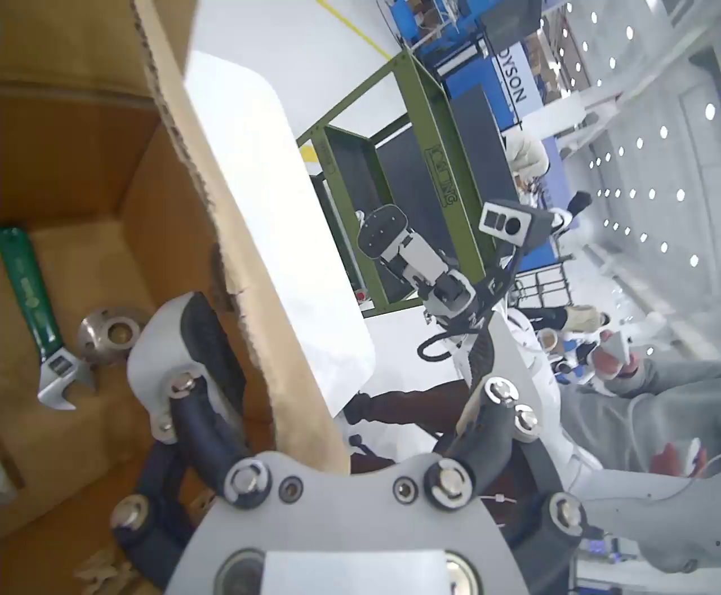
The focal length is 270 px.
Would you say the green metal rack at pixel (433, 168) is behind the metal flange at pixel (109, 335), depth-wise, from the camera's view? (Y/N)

Y

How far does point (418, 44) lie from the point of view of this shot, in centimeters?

Roughly 380.6 centimeters

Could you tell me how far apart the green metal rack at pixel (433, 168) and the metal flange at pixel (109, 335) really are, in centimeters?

Roughly 75.7 centimeters

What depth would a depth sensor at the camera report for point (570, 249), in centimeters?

Roughly 485.1 centimeters

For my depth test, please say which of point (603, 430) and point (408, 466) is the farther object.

Point (603, 430)

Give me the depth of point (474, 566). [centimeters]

Roughly 4.7 centimeters

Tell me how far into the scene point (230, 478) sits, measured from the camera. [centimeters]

Roughly 5.7 centimeters

